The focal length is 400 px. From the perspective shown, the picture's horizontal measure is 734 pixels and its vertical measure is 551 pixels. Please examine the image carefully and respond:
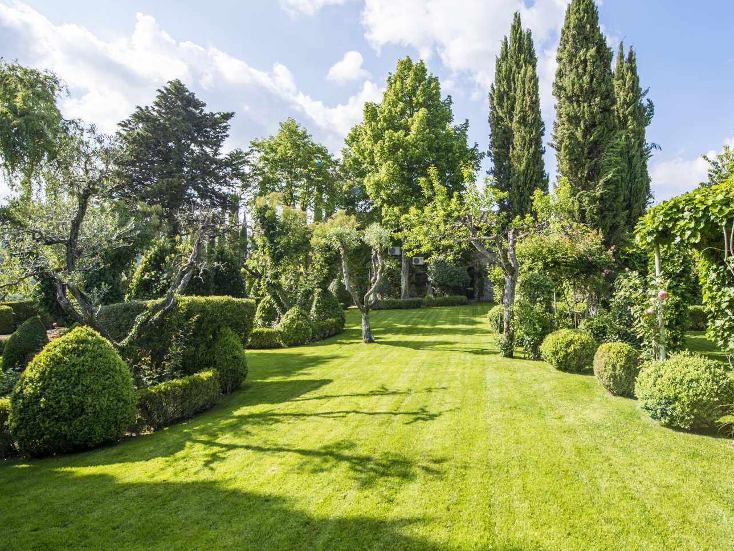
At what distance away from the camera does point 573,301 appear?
1304 centimetres

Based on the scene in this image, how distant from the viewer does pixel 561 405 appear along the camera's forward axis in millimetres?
7443

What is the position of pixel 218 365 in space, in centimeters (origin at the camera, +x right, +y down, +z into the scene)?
(-326, 199, 1007)

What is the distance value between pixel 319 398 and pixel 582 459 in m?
5.40

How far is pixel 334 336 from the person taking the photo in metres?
18.5

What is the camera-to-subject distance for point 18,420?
278 inches

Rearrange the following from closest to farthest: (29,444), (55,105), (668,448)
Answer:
(668,448) < (29,444) < (55,105)

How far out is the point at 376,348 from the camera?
48.8 ft

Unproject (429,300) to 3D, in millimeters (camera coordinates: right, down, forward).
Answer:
(4839, 1631, 28656)

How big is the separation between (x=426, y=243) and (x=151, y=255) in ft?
37.0

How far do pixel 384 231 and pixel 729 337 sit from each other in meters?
11.9

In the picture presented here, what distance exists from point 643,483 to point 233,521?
4.70 m

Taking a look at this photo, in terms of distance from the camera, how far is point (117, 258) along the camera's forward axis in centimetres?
1833

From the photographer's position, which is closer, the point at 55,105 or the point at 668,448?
the point at 668,448

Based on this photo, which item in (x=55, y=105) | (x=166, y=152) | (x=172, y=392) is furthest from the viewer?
(x=166, y=152)

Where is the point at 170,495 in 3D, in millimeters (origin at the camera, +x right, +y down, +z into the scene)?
(-2263, 2607, 5478)

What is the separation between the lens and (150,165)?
96.9ft

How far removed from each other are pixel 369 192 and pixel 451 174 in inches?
236

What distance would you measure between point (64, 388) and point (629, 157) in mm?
22797

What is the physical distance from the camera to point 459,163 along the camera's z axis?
26688mm

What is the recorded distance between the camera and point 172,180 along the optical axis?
28.7m

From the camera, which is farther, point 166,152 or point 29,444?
point 166,152

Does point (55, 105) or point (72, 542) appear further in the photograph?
point (55, 105)
